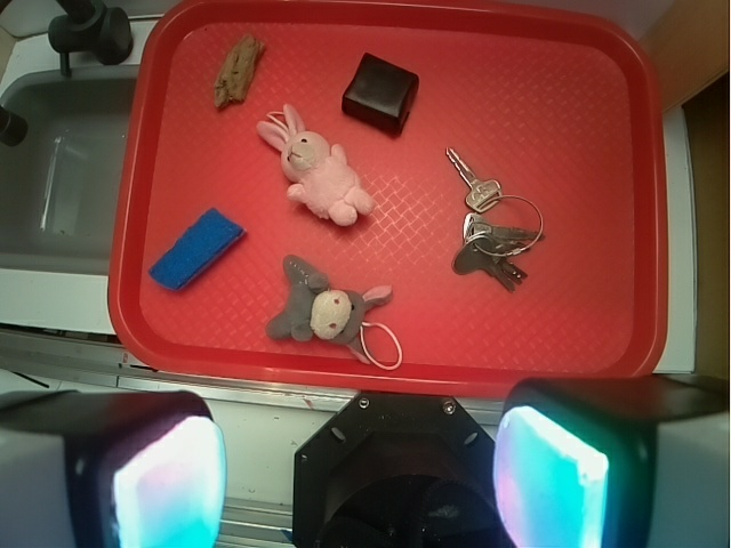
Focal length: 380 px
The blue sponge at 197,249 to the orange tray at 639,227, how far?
~33.5 centimetres.
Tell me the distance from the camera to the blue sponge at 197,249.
~27.0 centimetres.
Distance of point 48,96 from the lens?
~31.9 centimetres.
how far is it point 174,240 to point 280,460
~18.8 centimetres.
